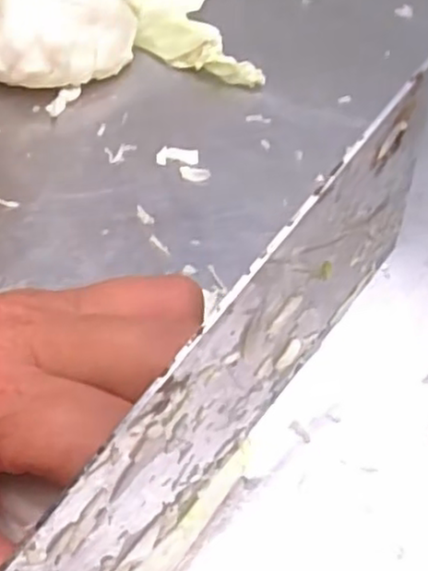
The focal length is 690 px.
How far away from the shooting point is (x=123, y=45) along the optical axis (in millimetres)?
314

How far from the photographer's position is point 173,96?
31.7cm

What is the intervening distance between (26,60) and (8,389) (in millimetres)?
187

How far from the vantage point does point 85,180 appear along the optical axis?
0.933ft

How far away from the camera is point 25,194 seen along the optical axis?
10.96 inches

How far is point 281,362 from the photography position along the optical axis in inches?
6.83

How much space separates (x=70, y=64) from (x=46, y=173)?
0.165 ft

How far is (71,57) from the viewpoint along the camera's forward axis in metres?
0.294

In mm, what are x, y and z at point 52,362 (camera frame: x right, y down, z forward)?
(-38, 18, 159)

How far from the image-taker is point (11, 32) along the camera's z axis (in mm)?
288

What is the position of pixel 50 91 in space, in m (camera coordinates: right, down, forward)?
(-0.073, -0.085, 0.303)

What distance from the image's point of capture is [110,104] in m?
0.309

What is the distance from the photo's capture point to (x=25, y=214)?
0.904 ft

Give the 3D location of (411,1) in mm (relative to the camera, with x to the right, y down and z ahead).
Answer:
(98, -142, 369)
